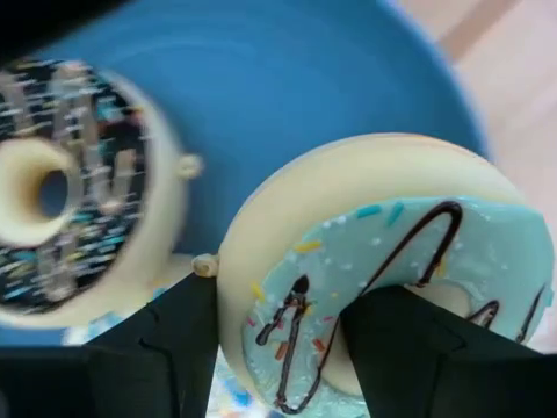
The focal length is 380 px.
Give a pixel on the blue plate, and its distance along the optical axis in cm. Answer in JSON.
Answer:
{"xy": [258, 94], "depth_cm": 13.4}

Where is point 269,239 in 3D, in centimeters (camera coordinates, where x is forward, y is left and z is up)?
(8.0, 0.2, -0.7)

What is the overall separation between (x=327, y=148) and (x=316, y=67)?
0.05m

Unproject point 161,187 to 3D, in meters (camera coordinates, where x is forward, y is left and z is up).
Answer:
(0.111, 0.035, 0.006)

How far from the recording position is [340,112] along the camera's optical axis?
13.4 cm

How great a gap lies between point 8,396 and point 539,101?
17.2 cm

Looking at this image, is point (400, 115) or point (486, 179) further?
point (400, 115)

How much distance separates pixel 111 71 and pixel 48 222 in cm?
5.8

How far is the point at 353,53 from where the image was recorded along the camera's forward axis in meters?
0.13

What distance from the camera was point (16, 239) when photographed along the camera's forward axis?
107 millimetres

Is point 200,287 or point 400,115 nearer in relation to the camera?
point 200,287

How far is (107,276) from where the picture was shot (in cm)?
10.6

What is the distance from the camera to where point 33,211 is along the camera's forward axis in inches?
4.37

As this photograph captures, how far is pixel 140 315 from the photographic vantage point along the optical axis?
6.9 cm

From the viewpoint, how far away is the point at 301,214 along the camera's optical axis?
80 mm

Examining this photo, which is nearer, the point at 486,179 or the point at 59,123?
the point at 486,179

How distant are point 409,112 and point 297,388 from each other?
0.313ft

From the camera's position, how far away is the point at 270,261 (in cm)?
7.8
